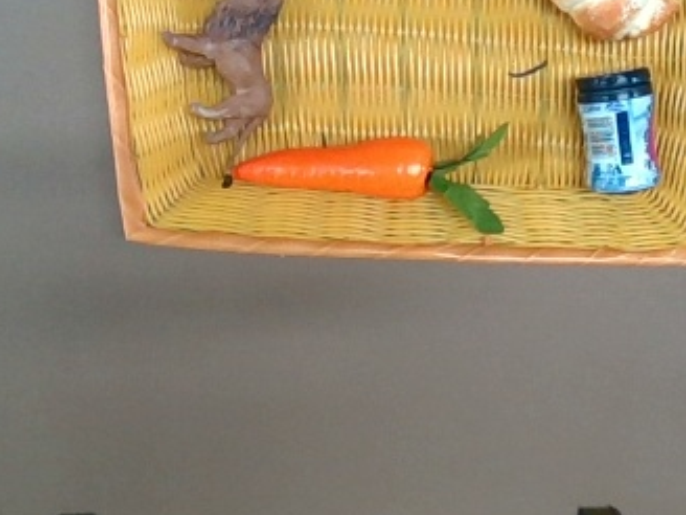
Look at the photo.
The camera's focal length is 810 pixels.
Measured in 3D, the distance from the spot at (620,273) to the spot at (624,375) is 8 cm.
The range from the camera to the spot at (329,91) is 56 cm.
Between the spot at (113,417) and the spot at (354,61), the one more in the foreground is the spot at (354,61).
